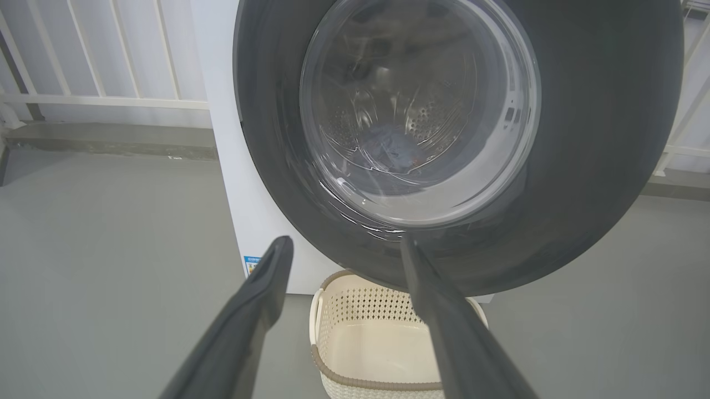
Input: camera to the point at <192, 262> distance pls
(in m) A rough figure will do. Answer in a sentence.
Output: Its depth is about 0.70 m.
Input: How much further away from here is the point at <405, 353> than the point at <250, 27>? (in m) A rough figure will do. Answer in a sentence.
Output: It's 0.21 m farther away.
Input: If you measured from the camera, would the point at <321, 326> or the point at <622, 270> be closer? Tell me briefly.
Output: The point at <321, 326>.
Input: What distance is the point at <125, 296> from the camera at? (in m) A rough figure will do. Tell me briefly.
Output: Roughly 0.59 m from the viewpoint.
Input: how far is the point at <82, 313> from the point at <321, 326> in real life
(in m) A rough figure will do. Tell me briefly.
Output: roughly 0.53 m
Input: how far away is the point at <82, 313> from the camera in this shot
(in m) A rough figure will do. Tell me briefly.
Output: Estimated at 0.55 m.
